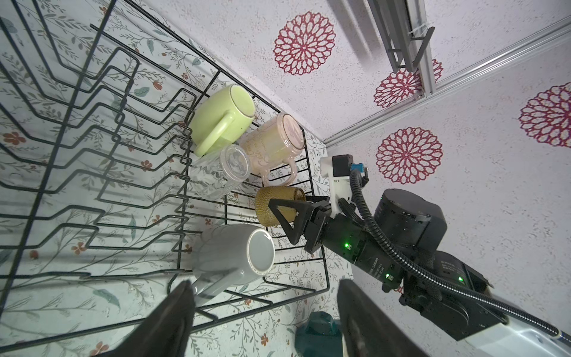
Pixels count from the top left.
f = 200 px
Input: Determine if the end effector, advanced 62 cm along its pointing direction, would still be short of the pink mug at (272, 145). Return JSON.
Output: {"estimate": false}
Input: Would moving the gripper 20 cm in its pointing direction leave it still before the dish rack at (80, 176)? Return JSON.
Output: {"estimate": false}
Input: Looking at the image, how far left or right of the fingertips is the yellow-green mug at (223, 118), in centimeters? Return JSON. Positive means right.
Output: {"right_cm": -7.2}
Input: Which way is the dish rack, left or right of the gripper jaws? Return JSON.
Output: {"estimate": "left"}
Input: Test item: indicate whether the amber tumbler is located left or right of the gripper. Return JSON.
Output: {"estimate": "right"}
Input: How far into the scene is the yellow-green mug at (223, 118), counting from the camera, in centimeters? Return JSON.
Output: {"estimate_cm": 29.6}
